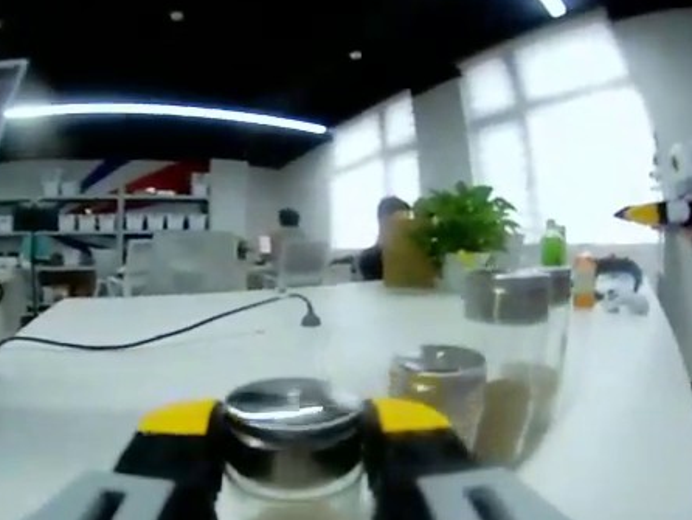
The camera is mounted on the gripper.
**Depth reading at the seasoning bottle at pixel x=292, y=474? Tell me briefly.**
0.3 feet, roughly.

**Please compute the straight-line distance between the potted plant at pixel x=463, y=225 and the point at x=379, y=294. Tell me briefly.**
Around 1.1 feet.

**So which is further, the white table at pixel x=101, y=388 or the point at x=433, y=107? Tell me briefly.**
My answer is the point at x=433, y=107.

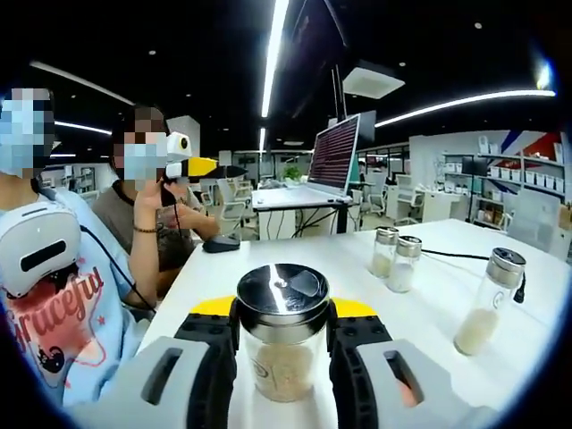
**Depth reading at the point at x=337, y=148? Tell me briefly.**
1.8 feet, roughly.

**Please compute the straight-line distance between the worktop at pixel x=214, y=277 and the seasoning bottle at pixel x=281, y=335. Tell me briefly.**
Around 0.9 feet.

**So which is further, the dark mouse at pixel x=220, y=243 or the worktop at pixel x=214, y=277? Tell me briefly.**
My answer is the dark mouse.

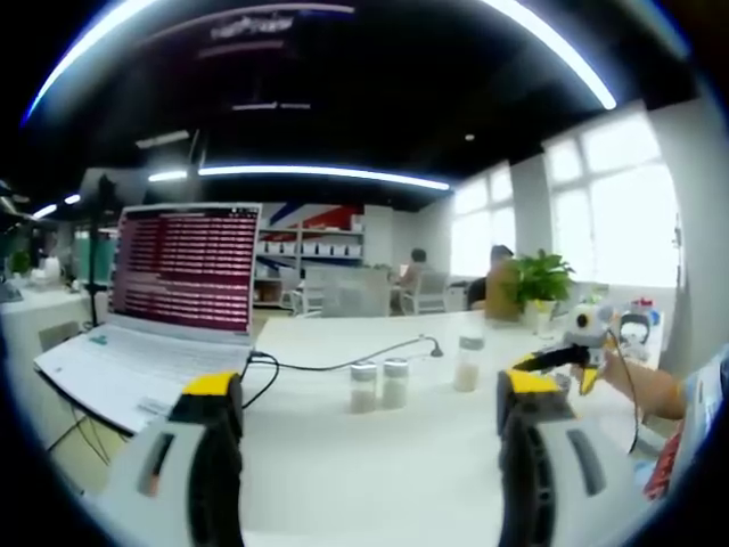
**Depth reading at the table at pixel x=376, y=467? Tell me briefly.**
0.8 feet, roughly.

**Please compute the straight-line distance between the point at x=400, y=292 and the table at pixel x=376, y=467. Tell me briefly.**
Around 9.6 feet.

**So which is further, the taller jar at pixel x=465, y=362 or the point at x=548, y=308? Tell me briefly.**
My answer is the point at x=548, y=308.

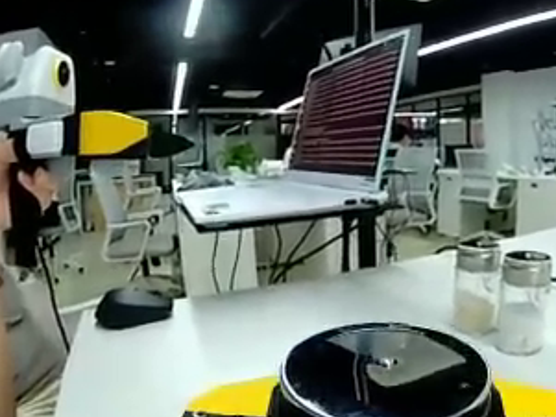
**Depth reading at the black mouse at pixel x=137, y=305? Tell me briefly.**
1.4 feet, roughly.

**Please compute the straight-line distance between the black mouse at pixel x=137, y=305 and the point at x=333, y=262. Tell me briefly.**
Around 4.7 feet.

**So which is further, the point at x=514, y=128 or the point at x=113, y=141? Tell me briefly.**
My answer is the point at x=514, y=128.

